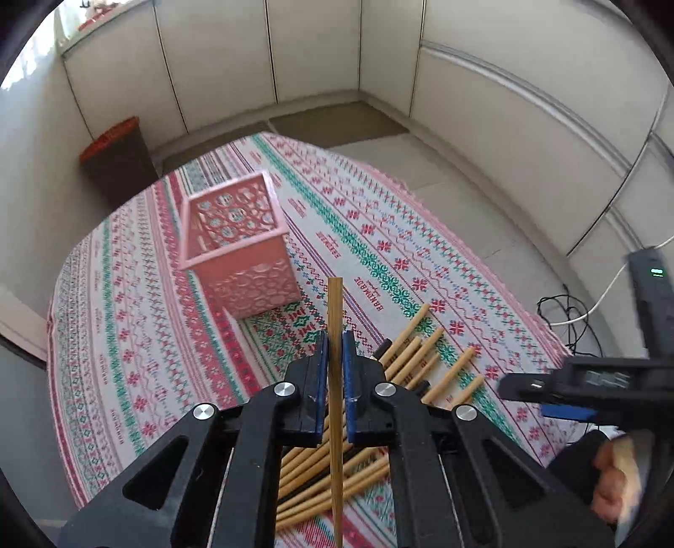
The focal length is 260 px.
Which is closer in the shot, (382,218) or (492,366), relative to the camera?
(492,366)

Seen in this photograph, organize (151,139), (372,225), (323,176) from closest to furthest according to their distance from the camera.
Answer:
(372,225) → (323,176) → (151,139)

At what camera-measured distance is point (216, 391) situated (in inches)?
8.30

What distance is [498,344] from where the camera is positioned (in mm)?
232

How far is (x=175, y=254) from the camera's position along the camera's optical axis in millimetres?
295

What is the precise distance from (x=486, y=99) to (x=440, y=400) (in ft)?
2.52

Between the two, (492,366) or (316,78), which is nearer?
(492,366)

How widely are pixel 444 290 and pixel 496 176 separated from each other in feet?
2.01

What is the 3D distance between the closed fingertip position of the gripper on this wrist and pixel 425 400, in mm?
135

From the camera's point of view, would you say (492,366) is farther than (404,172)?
No

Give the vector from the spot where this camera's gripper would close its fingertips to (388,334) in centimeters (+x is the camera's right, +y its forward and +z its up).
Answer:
(4.9, 11.3, -2.2)

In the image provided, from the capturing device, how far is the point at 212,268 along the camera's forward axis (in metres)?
0.19

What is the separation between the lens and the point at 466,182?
2.577 ft

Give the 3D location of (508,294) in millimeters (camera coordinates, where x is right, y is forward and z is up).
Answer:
(205, 262, -22)

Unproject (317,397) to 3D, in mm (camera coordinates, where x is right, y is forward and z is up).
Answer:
(-6, 76, -39)

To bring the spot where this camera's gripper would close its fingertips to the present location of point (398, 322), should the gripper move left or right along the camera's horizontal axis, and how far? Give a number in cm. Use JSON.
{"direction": "right", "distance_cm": 6.1}

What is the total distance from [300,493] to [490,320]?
257mm

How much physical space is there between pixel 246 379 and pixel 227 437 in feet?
0.56

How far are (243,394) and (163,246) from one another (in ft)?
0.77

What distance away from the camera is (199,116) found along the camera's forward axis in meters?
0.82

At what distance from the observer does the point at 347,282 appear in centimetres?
27.4

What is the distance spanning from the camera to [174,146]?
34.07 inches

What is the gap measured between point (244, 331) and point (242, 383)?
53 mm

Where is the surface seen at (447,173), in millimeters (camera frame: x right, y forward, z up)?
(389, 805, 357)

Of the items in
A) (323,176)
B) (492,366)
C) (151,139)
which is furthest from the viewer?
(151,139)

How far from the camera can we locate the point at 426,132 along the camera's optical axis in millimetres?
864

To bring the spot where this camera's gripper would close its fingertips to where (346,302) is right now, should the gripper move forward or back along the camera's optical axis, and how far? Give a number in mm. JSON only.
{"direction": "forward", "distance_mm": 131}
